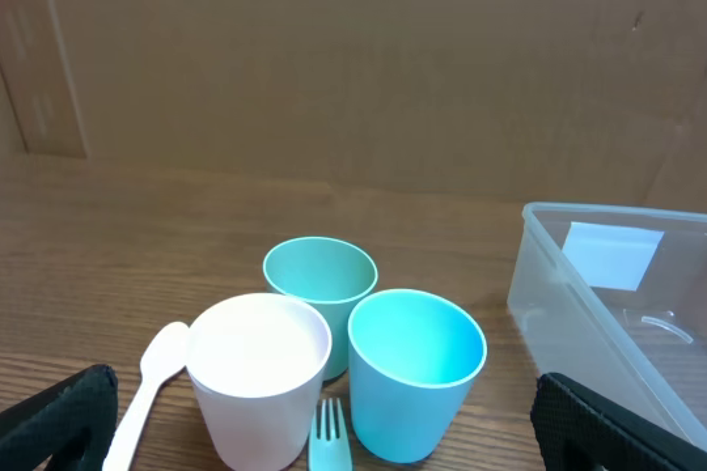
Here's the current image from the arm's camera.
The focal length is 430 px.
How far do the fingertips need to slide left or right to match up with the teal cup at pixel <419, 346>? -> 6.0 cm right
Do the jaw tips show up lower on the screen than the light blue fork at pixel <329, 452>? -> no
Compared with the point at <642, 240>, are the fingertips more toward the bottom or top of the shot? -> bottom
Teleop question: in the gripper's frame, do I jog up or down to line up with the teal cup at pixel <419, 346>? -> down
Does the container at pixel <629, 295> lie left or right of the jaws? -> right
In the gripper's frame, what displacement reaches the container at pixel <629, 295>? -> 27.5 cm right, 14.6 cm down, 25.3 cm forward
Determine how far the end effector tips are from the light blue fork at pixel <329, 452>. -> 18.6 cm
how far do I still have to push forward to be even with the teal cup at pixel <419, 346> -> 14.8 cm
